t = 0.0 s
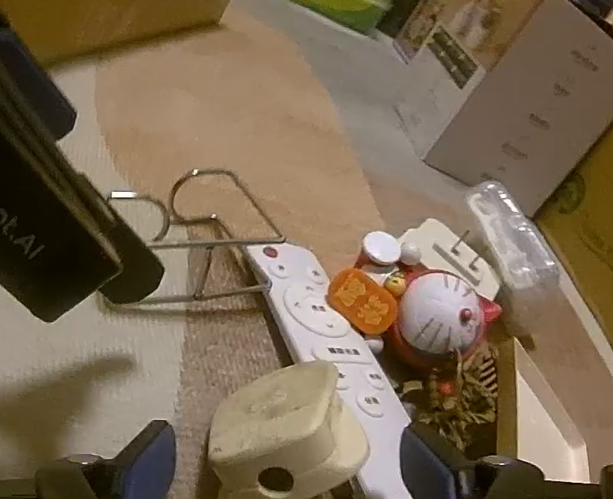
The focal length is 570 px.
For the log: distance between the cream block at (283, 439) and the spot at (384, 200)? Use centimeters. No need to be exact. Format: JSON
{"estimate_cm": 26}
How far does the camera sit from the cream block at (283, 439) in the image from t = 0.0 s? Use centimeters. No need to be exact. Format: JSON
{"estimate_cm": 12}
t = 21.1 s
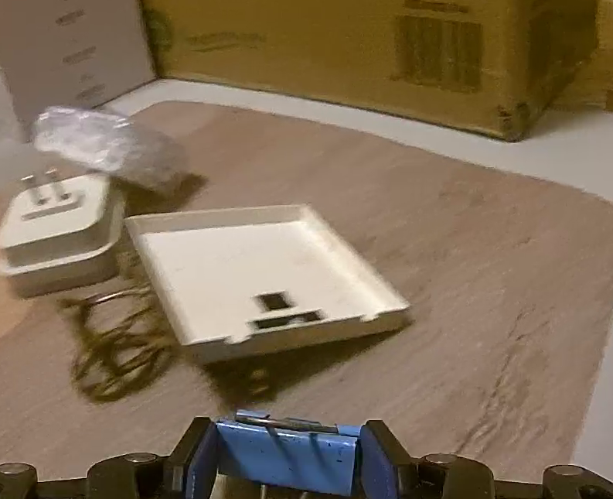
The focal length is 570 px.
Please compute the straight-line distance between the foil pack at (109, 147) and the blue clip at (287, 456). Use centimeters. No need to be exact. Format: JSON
{"estimate_cm": 20}
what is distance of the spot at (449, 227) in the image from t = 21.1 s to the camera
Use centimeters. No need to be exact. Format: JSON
{"estimate_cm": 26}
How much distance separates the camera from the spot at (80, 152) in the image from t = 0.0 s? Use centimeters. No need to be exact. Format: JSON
{"estimate_cm": 25}
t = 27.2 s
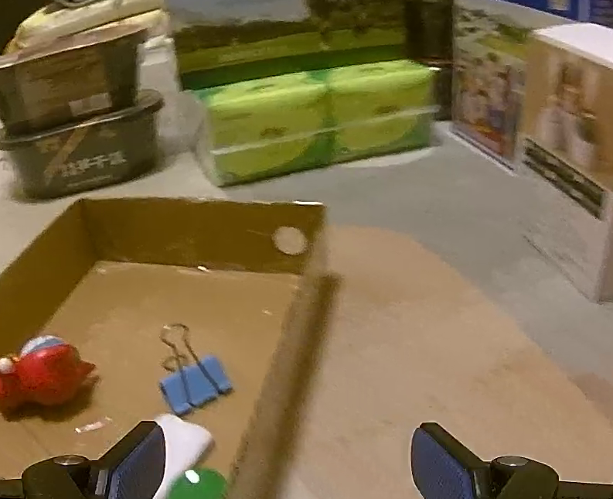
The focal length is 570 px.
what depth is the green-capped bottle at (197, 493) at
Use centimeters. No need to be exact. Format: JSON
{"estimate_cm": 25}
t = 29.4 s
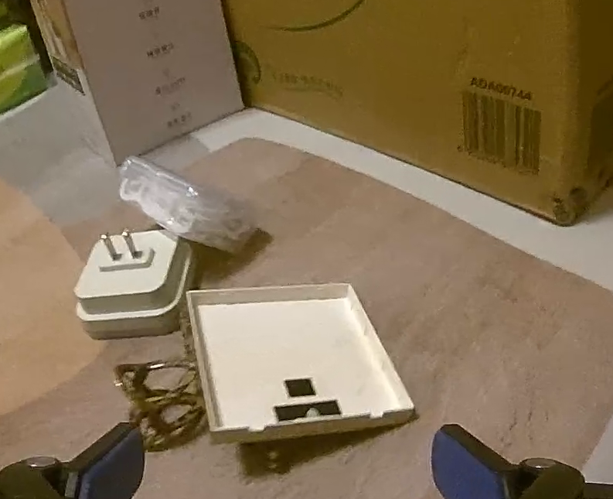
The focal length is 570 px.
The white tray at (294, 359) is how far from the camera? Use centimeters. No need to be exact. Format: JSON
{"estimate_cm": 26}
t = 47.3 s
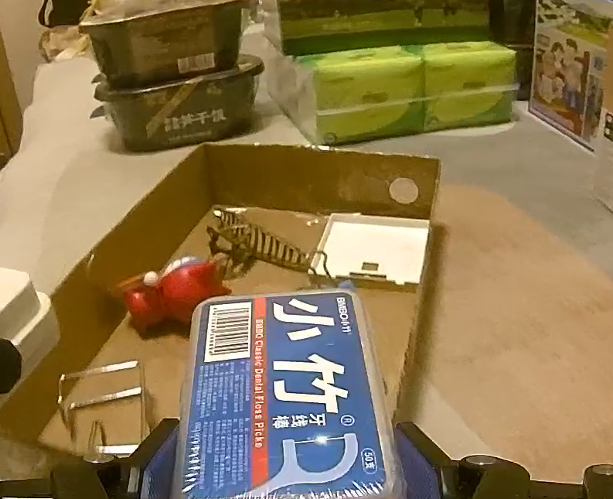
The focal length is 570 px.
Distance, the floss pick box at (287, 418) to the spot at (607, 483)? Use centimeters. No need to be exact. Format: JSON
{"estimate_cm": 7}
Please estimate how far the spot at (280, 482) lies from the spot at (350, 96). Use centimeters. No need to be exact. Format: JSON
{"estimate_cm": 55}
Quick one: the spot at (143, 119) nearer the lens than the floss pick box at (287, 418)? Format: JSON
{"estimate": false}
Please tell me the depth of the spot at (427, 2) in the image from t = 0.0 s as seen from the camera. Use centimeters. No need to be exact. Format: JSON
{"estimate_cm": 68}
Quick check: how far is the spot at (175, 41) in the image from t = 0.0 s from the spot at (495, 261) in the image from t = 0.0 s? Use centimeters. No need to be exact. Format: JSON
{"estimate_cm": 27}
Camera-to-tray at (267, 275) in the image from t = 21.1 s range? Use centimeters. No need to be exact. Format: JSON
{"estimate_cm": 23}
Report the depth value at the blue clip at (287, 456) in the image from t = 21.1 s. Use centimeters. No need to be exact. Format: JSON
{"estimate_cm": 13}
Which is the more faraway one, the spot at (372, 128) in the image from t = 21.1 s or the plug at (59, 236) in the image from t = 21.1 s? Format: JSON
{"estimate": "spot at (372, 128) in the image from t = 21.1 s"}
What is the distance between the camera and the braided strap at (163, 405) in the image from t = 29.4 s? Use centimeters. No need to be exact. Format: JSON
{"estimate_cm": 25}
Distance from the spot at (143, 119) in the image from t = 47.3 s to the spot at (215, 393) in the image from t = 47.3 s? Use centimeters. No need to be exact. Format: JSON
{"estimate_cm": 57}
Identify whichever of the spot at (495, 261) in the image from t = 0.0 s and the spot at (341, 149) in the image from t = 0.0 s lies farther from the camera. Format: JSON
{"estimate": "spot at (341, 149) in the image from t = 0.0 s"}
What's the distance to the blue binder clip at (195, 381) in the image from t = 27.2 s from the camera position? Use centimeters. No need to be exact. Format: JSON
{"estimate_cm": 34}
